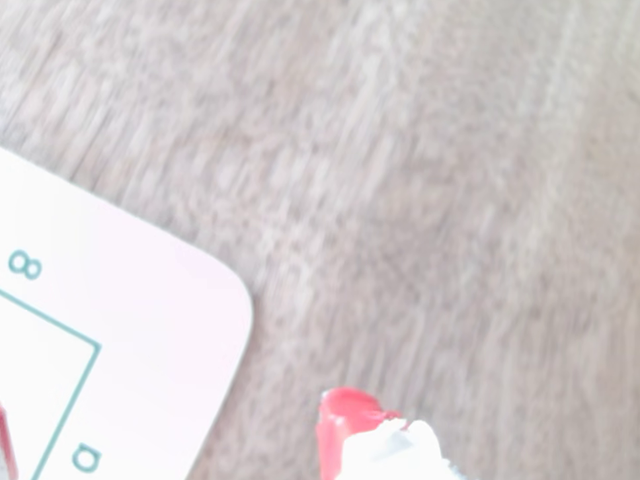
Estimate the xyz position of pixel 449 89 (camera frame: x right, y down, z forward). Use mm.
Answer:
(26, -30, 159)

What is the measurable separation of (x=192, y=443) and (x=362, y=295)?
40mm

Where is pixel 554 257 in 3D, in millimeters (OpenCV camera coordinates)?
(46, 3, 153)

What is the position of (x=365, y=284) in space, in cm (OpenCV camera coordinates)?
(0.8, 0.8, 14.6)

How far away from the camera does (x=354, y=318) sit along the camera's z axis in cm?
14.4

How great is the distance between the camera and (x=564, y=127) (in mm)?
161

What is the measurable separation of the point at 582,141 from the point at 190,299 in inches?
3.37

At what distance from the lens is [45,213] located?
14.0cm

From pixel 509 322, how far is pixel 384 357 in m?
0.025

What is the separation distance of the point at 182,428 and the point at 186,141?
52 mm

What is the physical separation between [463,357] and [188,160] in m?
0.061

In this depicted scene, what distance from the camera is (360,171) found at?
5.95 inches

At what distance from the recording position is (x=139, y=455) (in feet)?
0.433

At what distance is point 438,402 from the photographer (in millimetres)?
143

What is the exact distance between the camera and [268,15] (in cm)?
15.6

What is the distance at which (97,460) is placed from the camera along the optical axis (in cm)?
13.1

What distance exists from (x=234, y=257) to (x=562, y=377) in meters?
0.066

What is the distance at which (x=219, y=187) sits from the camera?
0.480ft
